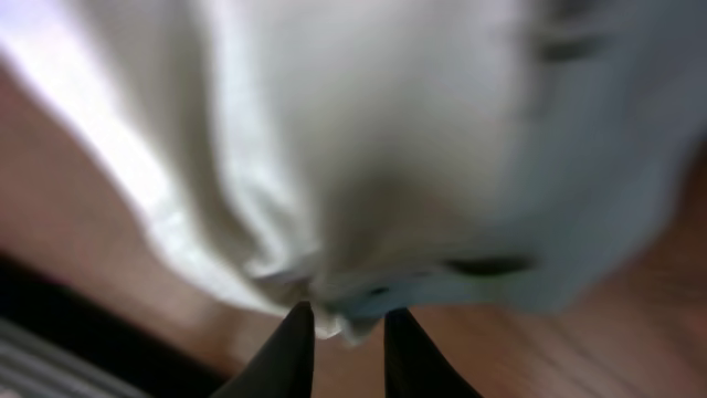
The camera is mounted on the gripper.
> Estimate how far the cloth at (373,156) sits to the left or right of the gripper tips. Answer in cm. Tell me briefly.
0.7 cm to the right, approximately.
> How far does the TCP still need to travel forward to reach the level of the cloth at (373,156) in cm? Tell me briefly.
Roughly 2.6 cm.
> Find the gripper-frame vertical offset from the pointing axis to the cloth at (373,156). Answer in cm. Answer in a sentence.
Nudge it 3.9 cm up.
